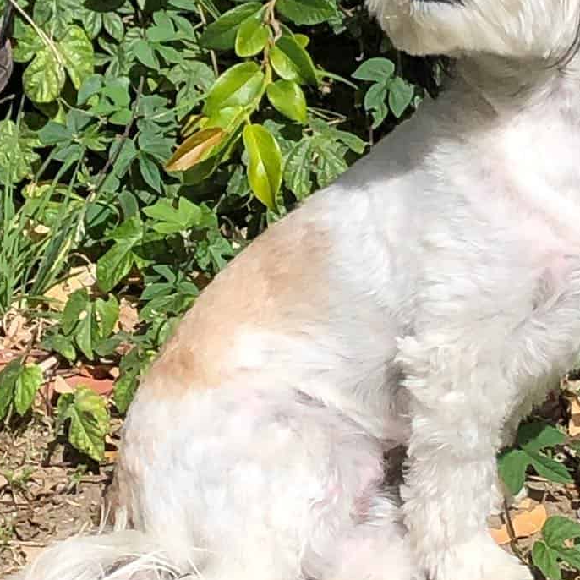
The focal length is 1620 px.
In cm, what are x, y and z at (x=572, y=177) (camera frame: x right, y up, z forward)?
(52, 21, 297)

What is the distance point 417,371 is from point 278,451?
1.02 feet

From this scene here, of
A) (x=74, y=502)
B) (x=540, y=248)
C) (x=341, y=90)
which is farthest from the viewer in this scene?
(x=341, y=90)

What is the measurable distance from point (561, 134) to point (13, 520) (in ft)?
4.76

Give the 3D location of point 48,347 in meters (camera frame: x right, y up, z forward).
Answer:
(-0.58, -0.14, 3.91)

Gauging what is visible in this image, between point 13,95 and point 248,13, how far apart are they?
35.3 inches

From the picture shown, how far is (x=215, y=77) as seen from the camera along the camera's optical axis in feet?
13.7

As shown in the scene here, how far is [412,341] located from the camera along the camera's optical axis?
9.85ft

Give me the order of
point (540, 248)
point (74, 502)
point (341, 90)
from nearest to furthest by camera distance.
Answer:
1. point (540, 248)
2. point (74, 502)
3. point (341, 90)

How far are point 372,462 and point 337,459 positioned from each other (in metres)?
0.11

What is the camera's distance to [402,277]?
3.06 meters

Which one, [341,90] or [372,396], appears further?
[341,90]

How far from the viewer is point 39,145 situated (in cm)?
421

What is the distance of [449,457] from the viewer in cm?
307

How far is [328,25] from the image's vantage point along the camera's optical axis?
4.41 metres

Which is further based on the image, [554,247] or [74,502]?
[74,502]

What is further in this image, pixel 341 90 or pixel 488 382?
pixel 341 90

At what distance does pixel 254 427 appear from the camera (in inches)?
122

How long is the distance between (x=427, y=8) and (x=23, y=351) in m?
1.64

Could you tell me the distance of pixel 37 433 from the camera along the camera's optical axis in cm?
376

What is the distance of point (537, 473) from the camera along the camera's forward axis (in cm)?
352

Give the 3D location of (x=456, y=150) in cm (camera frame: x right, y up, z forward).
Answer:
(31, 26, 300)

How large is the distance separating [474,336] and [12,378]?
3.86 feet
